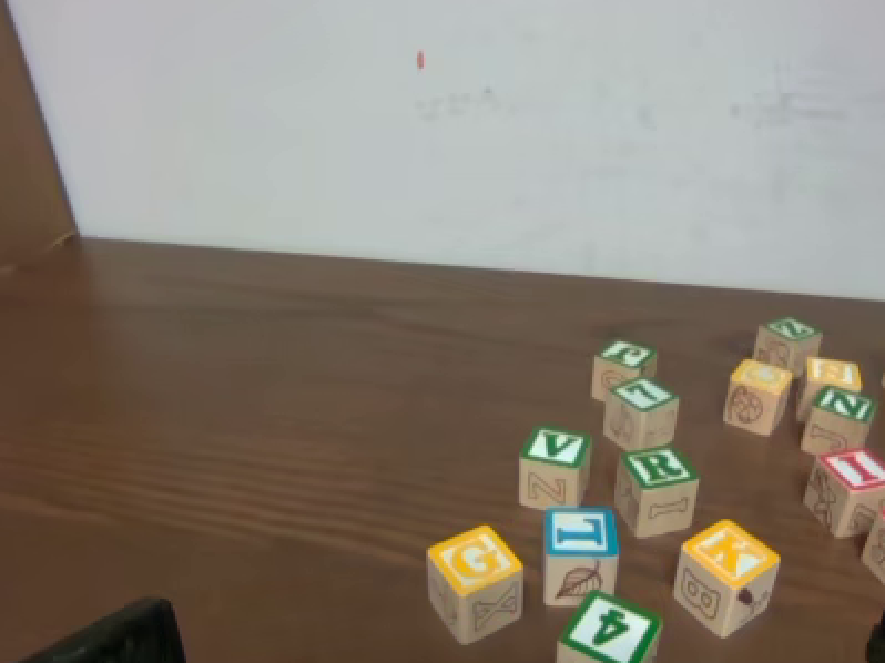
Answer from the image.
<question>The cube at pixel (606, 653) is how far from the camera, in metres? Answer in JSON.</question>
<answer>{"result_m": 0.256}</answer>
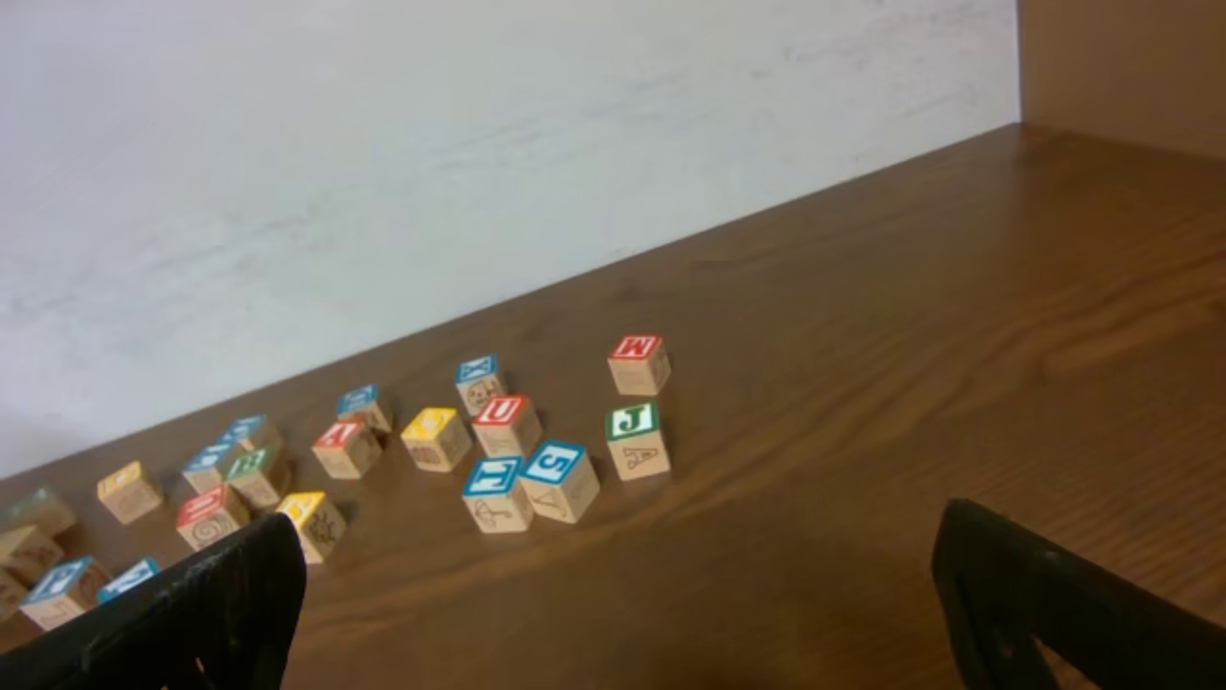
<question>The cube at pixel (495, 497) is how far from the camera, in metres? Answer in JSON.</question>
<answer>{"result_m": 0.335}</answer>
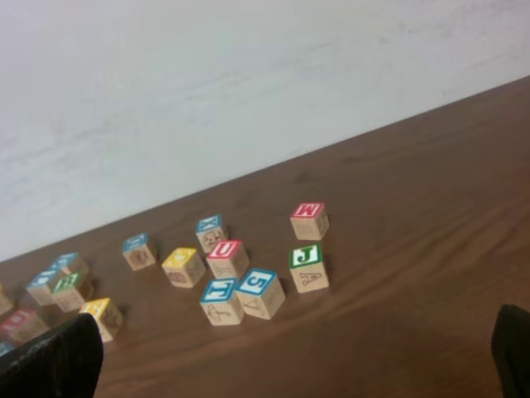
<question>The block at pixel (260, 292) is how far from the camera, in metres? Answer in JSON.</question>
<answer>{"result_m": 0.328}</answer>
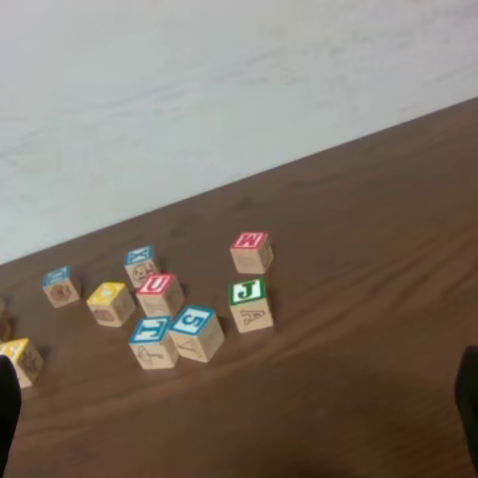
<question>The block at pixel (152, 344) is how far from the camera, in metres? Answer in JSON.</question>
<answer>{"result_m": 0.335}</answer>
